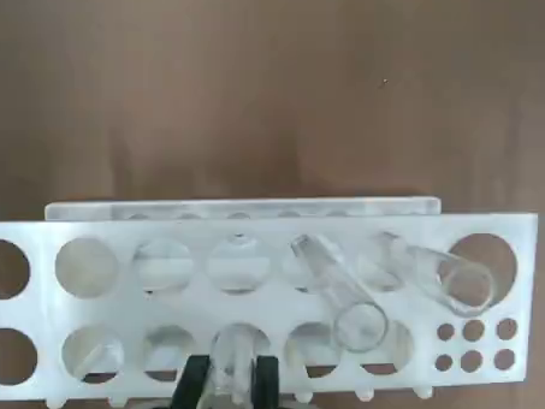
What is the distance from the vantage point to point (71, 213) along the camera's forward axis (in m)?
0.251

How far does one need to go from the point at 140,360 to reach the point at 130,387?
0.012 meters

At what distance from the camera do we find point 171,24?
253mm

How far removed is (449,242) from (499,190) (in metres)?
0.117

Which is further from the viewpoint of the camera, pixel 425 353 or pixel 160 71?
pixel 160 71

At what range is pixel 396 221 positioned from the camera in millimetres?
176

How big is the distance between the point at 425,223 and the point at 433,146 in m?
0.106

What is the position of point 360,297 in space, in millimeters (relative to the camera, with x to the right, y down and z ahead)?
(24, 25, 126)

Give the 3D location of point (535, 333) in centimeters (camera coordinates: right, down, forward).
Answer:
(16.0, 7.9, 28.2)

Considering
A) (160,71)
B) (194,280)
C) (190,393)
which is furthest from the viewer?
(160,71)

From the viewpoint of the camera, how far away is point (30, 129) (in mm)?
253

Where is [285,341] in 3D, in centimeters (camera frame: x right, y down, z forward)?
(0.5, 5.2, 17.4)

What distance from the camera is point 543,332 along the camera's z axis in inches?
11.12

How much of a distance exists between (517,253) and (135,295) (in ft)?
0.478

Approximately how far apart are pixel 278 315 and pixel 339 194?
0.112 m

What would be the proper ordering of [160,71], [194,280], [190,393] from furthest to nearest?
[160,71], [194,280], [190,393]

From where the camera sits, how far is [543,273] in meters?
0.279

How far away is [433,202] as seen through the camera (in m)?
0.266

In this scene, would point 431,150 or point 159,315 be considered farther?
point 431,150

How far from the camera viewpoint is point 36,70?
0.251 meters

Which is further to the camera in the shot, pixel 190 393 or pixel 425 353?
pixel 425 353

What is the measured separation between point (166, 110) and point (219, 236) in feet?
0.376

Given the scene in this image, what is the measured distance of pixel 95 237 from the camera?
166mm
